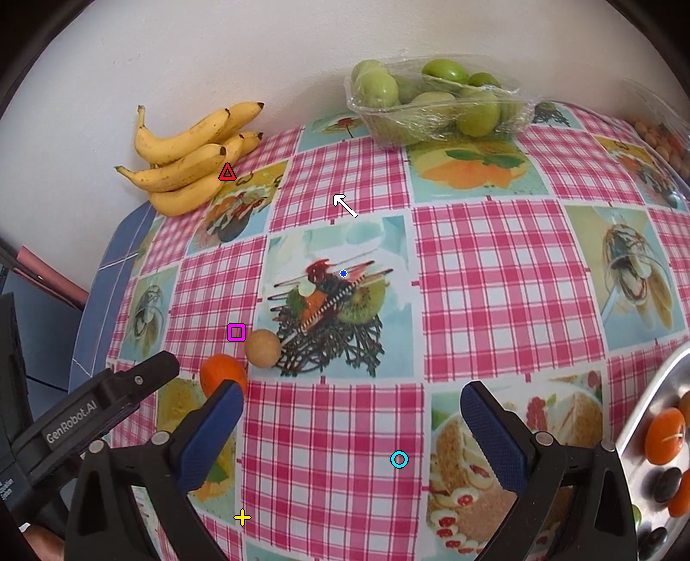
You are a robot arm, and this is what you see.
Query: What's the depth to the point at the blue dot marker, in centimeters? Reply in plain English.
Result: Measured from the camera, the point at the blue dot marker is 18.5 centimeters away.
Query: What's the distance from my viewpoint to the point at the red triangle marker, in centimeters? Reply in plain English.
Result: The picture puts the point at the red triangle marker at a depth of 29.5 centimeters.
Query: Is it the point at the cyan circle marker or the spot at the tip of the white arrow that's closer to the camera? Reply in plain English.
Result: Comparing how far the point at the cyan circle marker and the spot at the tip of the white arrow are from the camera, the nearer is the point at the cyan circle marker.
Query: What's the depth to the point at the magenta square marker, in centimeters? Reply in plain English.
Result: The depth of the point at the magenta square marker is 19.6 centimeters.
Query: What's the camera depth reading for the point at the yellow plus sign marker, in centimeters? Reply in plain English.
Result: In this image, the depth of the point at the yellow plus sign marker is roughly 13.6 centimeters.
